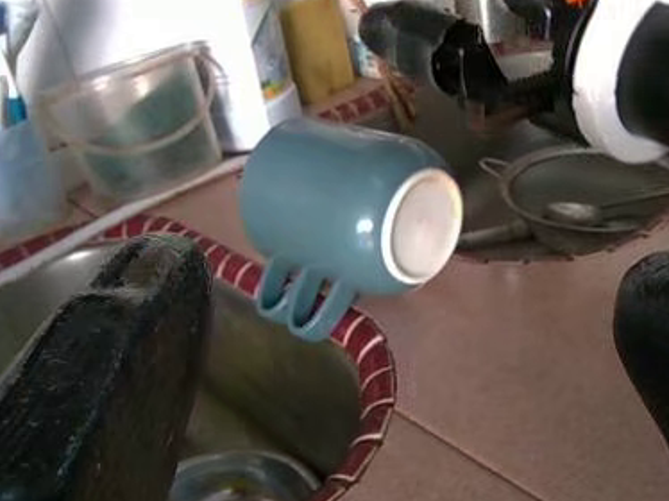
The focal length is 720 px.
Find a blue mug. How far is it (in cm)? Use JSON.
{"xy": [355, 210], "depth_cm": 32.7}
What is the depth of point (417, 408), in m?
0.29
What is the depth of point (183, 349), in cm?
8.9
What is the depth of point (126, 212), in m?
0.51
